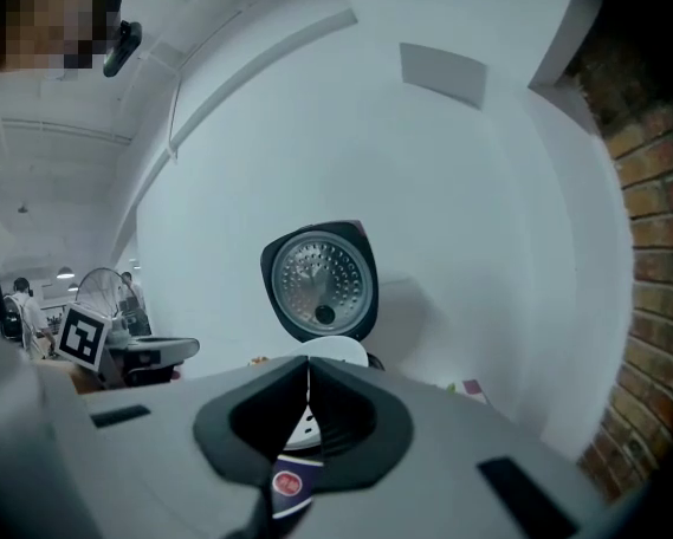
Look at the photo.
What's the range from the camera to the spot at (x=341, y=225) in metres?
=> approximately 0.330 m
What's the range from the camera to the spot at (x=454, y=330) in metres?
=> approximately 0.411 m
What's the range from the camera to the spot at (x=348, y=264) in metres?
=> approximately 0.354 m
What's the range from the camera to the spot at (x=154, y=216) in metres?
=> approximately 0.882 m
What's the range from the camera to the spot at (x=343, y=199) in metres?
=> approximately 0.474 m
What's the range from the camera to the spot at (x=338, y=286) in metres?
=> approximately 0.372 m
Could you estimate how far the spot at (x=250, y=214) is from the camera in metres?
=> approximately 0.579 m
